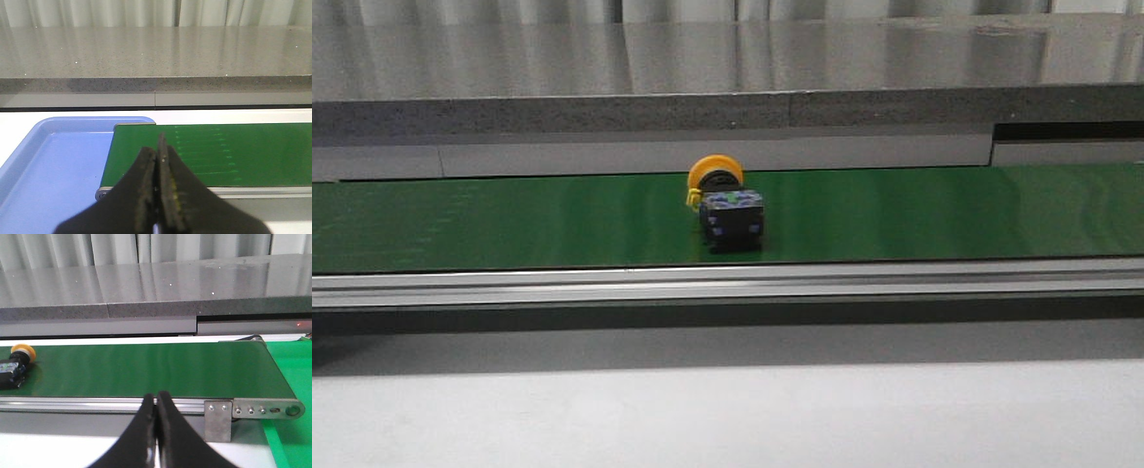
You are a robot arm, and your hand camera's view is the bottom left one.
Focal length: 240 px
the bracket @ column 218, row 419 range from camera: 30.8 centimeters.
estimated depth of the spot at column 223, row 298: 56.2 centimeters.
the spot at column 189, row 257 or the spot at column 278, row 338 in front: The spot at column 278, row 338.
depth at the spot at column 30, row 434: 36.4 centimeters.
